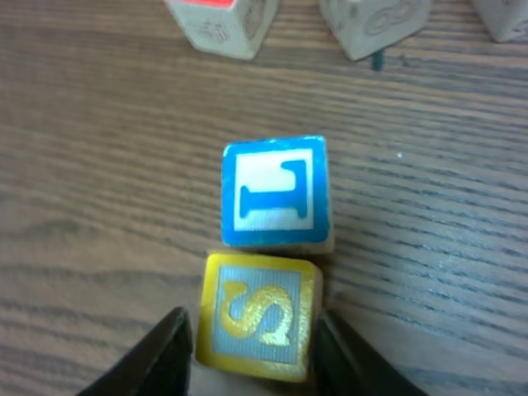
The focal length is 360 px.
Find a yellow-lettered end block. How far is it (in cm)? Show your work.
Location: (260, 303)
Edges: (201, 309), (314, 322)
Span in pixels = sqrt((314 - 201)**2 + (322 - 309)**2) = 114 px
True span ~ 3.0 cm
Distance = focal length * true span / span in pixels = 360 * 3.0 / 114 = 9.5 cm
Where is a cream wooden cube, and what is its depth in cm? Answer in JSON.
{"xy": [226, 25], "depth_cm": 13.2}
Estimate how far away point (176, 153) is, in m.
0.147
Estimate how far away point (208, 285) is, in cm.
9.7
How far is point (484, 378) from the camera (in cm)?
10.2
